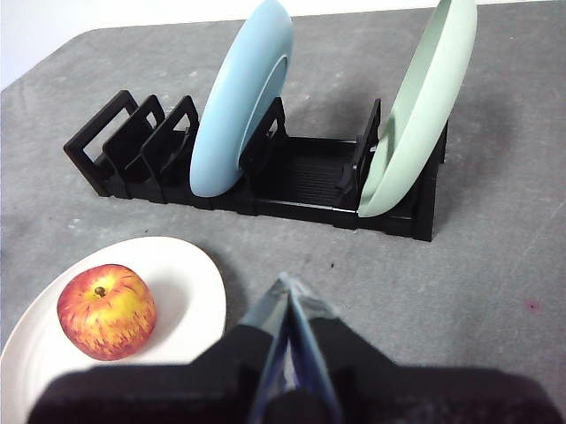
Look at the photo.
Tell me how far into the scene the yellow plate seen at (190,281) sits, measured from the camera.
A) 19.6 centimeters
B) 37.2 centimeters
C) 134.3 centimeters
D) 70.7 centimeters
B
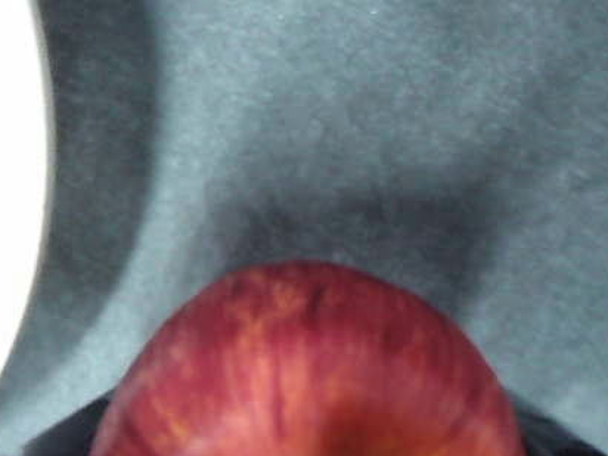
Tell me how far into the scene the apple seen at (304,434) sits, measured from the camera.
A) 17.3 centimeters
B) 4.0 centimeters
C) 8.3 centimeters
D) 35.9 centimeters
C
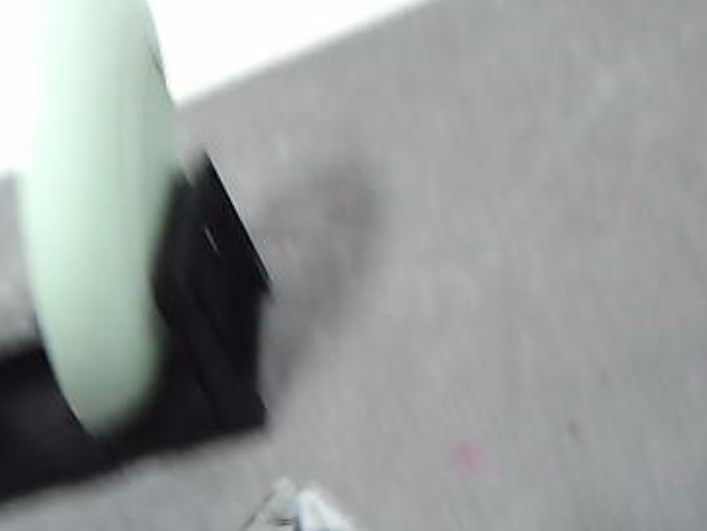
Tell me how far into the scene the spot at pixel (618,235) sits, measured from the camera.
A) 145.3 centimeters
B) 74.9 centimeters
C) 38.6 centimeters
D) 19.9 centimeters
C
